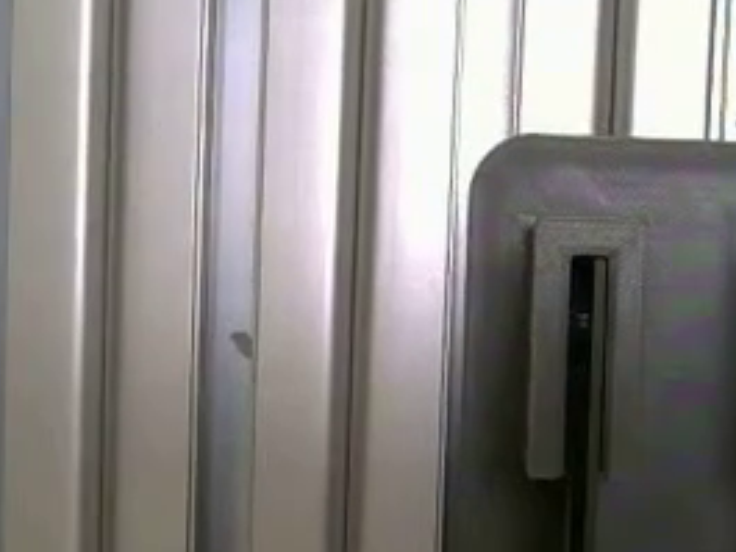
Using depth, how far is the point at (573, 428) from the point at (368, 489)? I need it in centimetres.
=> Approximately 4.3 centimetres.
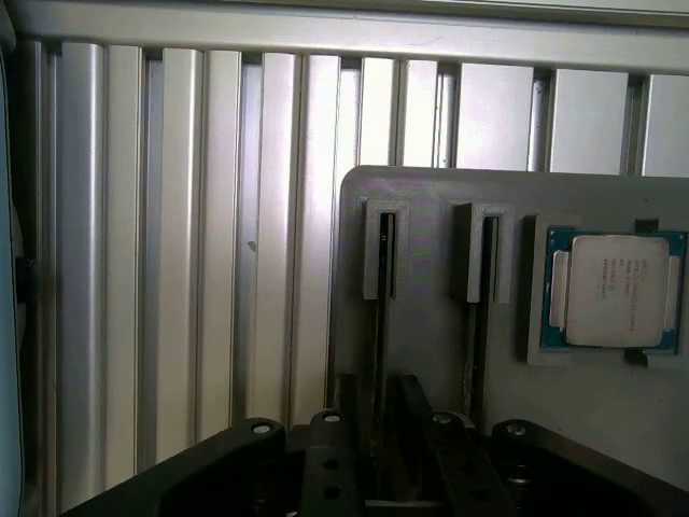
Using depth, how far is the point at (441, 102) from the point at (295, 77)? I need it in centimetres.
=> Approximately 6.2 centimetres.
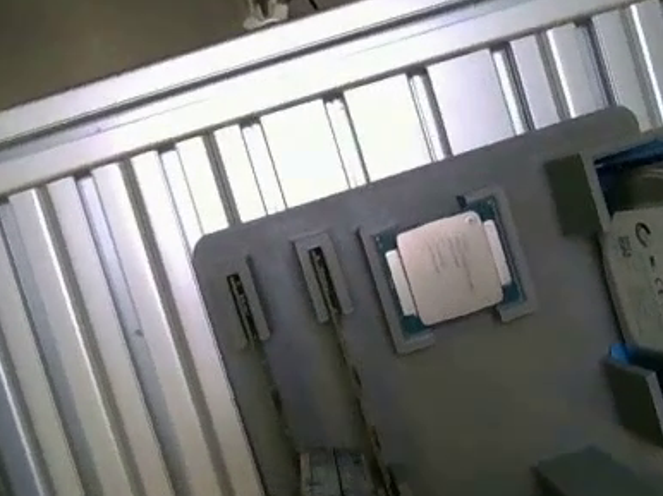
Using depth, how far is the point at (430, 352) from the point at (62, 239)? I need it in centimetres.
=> Approximately 17.6 centimetres.
